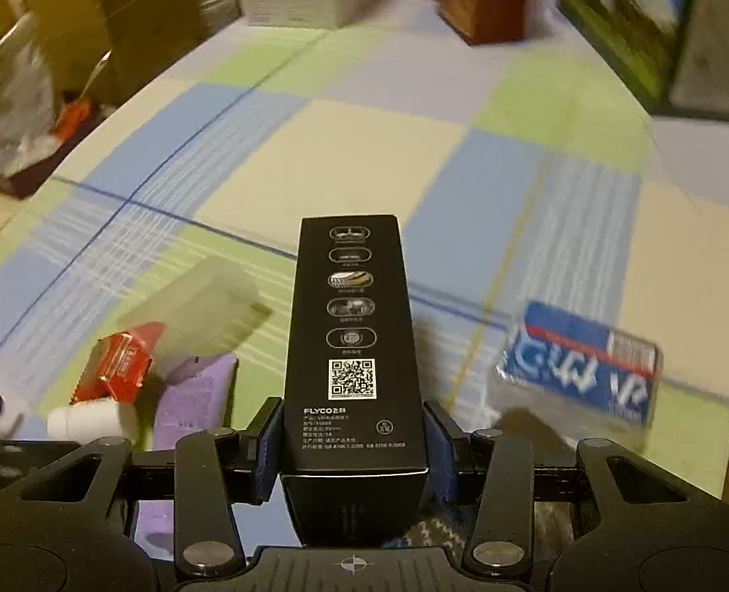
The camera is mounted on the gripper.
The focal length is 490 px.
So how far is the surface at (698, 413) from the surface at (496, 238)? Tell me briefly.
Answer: Roughly 16.1 cm in a straight line.
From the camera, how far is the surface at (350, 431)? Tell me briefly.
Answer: 12.5 cm or so.
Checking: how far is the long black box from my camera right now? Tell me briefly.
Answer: 15.0 cm, roughly.
